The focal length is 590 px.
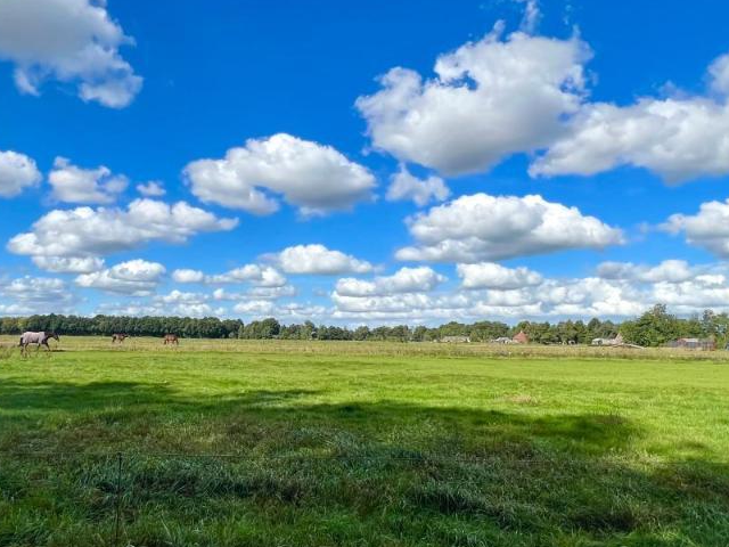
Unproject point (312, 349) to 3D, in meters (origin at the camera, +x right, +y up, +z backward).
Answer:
(-7.32, -10.39, -77.58)

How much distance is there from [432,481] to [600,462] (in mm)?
4177

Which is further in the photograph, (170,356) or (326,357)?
(326,357)

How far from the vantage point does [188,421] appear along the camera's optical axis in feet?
47.8

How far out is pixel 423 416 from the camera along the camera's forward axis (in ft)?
58.1

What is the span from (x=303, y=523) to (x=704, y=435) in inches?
499

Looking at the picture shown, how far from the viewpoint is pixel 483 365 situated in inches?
2016

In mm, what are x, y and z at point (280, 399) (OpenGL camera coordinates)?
(-3103, -4591, -20730)

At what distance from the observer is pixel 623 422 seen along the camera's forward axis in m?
17.8

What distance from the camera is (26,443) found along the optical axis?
10891 mm

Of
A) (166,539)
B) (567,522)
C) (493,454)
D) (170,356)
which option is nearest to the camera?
(166,539)

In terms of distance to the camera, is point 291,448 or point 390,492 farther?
point 291,448

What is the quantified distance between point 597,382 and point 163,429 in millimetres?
27030

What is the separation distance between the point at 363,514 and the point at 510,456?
5251 millimetres

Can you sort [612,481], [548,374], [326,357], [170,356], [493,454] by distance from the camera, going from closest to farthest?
[612,481], [493,454], [548,374], [170,356], [326,357]

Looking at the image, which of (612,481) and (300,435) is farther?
(300,435)

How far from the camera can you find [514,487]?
31.7 ft

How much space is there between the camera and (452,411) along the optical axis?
62.1ft

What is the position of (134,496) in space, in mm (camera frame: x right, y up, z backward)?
(-3242, -3149, -7861)

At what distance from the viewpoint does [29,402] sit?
1705 cm

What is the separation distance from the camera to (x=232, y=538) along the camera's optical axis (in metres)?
6.18

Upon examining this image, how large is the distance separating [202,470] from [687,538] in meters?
6.68

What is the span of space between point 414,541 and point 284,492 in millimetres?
2495
